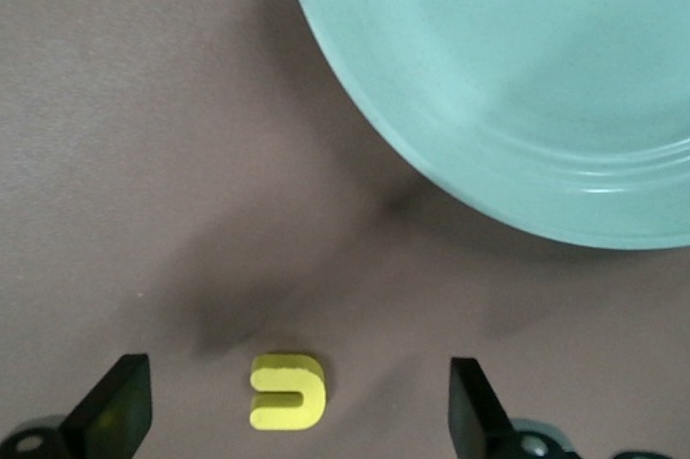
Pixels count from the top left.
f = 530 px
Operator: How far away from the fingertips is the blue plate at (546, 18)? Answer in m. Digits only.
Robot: 0.126
